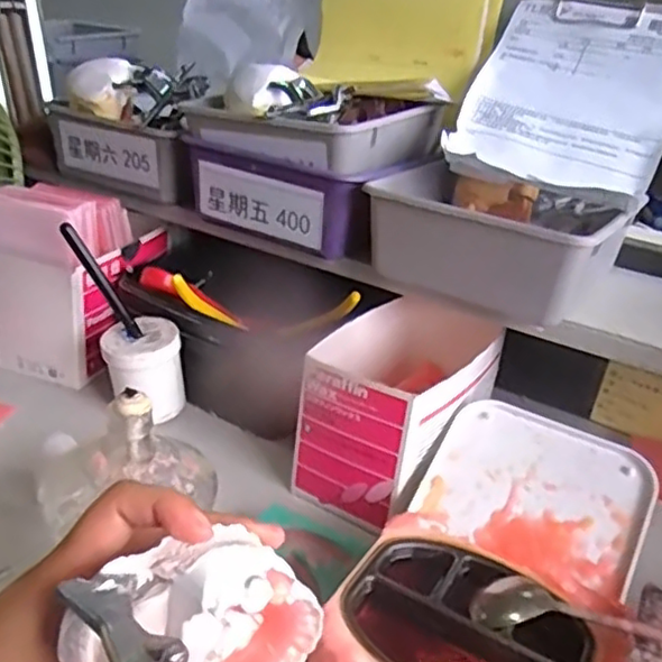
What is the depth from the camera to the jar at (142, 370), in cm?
52.7
